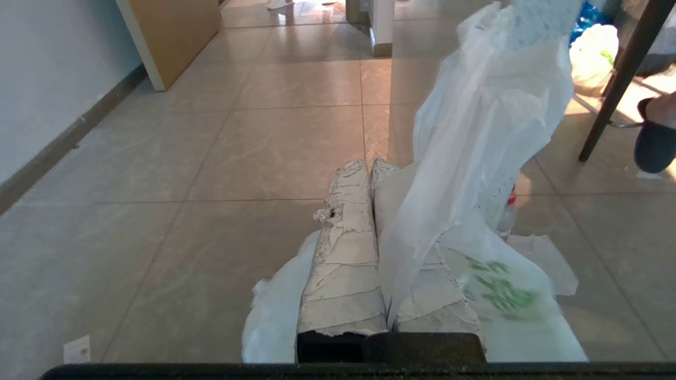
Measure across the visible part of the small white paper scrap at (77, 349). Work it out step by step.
Physical span ≈ 6.1 cm
Edge pixels: (63, 350), (90, 349)
Apparent span = √((90 - 63)² + (350 - 349)²) = 27 px
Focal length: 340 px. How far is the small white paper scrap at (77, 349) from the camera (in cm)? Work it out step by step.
Distance = focal length · physical span / apparent span = 340 · 6.1 / 27 = 76.8 cm
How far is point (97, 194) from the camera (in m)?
1.18
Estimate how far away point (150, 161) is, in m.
1.31
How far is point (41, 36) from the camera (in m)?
1.29
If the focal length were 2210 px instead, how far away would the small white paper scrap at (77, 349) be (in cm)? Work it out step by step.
Distance = focal length · physical span / apparent span = 2210 · 6.1 / 27 = 499.3 cm
